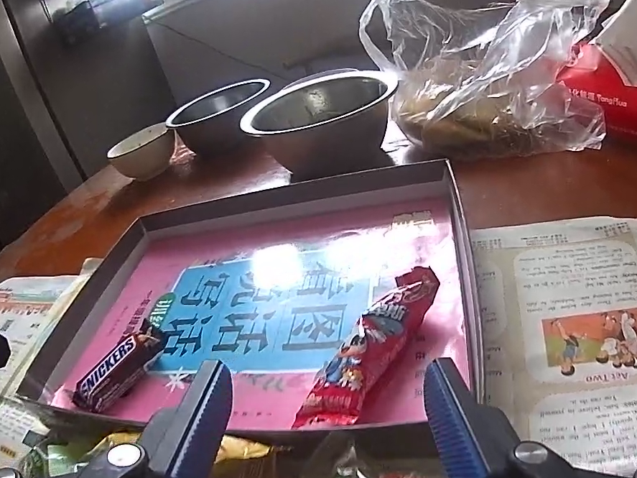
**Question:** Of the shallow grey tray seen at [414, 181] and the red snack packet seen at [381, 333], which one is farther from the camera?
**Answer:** the shallow grey tray

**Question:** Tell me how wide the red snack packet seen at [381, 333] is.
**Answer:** 2.7 cm

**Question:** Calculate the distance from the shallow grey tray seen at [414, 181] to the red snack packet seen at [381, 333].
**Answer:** 16.7 cm

